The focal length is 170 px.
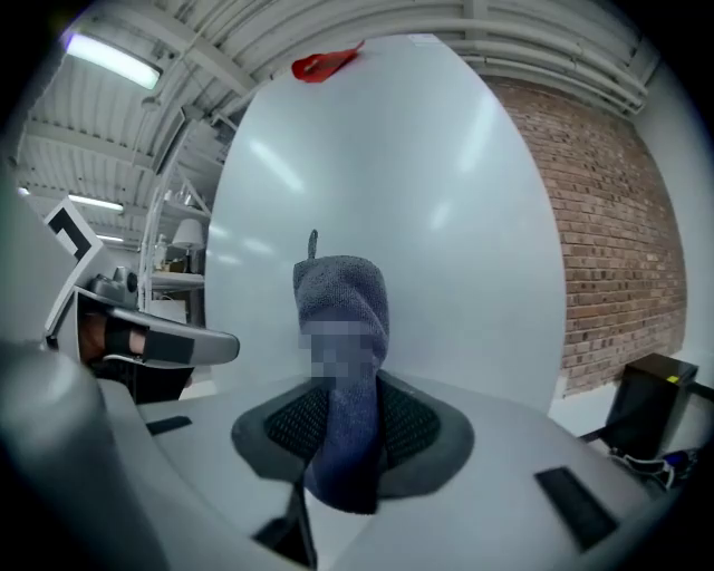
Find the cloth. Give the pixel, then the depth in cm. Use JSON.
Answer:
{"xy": [344, 334], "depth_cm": 9.6}

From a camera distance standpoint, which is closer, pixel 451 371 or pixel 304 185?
pixel 451 371

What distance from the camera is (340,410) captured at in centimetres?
8.4

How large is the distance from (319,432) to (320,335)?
0.195ft

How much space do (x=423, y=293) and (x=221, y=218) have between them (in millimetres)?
360

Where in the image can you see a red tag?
(324, 66)

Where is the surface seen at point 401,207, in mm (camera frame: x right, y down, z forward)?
(42, -77, 149)

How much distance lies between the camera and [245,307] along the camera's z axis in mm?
215

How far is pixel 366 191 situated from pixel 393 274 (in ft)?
0.303

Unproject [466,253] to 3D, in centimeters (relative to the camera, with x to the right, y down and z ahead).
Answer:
(9.6, -3.1, 13.1)

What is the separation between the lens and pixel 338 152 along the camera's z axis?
0.175m

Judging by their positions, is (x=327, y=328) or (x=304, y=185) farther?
(x=304, y=185)

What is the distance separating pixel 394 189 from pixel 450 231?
0.224 feet

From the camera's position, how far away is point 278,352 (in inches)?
7.50

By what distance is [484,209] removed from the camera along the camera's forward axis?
0.408 feet

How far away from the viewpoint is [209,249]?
266 mm

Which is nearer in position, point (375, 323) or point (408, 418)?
point (408, 418)

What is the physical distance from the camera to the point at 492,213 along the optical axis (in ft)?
0.400

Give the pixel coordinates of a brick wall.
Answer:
(607, 257)

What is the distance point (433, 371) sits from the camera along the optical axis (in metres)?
0.142
